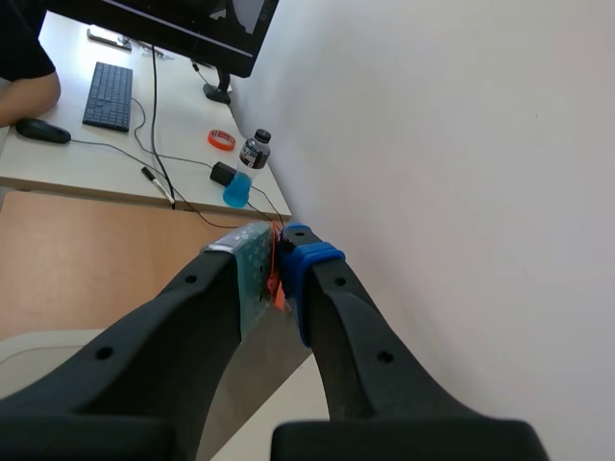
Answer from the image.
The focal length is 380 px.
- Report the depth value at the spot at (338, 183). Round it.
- 98 cm.
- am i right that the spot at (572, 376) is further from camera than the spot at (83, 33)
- No.
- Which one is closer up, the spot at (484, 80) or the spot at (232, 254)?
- The spot at (232, 254).
